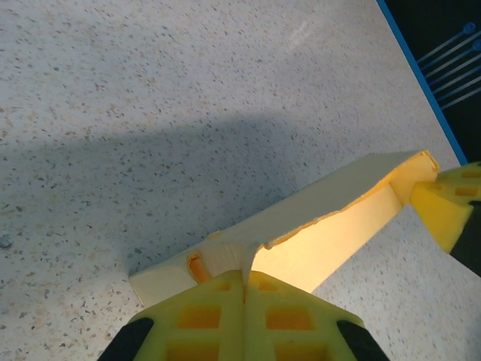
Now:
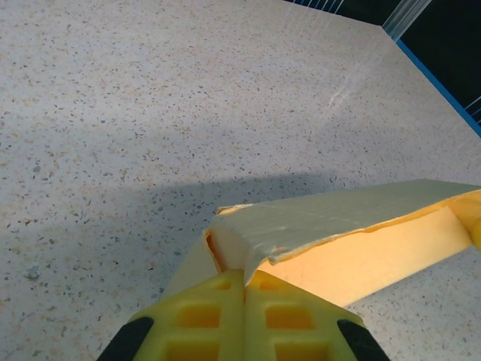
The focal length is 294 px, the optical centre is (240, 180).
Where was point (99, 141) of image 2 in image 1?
[55, 94]
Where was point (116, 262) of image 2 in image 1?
[90, 226]
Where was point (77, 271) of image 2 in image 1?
[51, 237]
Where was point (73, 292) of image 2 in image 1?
[50, 257]
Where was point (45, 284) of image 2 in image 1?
[20, 252]
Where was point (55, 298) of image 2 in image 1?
[33, 264]
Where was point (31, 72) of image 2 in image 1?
out of view
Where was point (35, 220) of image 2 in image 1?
out of view
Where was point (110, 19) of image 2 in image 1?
out of view
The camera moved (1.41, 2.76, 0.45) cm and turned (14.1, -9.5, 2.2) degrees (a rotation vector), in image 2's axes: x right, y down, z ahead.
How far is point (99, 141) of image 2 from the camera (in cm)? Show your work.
In image 1: (55, 94)
Lens distortion: small
With the camera's turn undone = (55, 94) rotated by (-14.1, 9.5, -2.2) degrees = (121, 178)
Disparity in y = 178 - 141 = 37 px
Pixels from centre = 178 - 180 = -2 px
Depth = (focal length × move down - pixels from centre × move ahead) / disparity = (294 × 2.76 - (-2) × 0.45) / 37 = (811.44 - (-0.9)) / 37 = 812.34 / 37 = 22.0 cm
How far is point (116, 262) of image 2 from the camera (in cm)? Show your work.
In image 1: (90, 226)
Lens distortion: small
With the camera's turn undone = (90, 226) rotated by (-14.1, 9.5, -2.2) degrees = (142, 304)
Disparity in y = 304 - 262 = 42 px
Pixels from centre = 304 - 180 = 124 px
Depth = (focal length × move down - pixels from centre × move ahead) / disparity = (294 × 2.76 - 124 × 0.45) / 42 = (811.44 - 55.8) / 42 = 755.64 / 42 = 18.0 cm
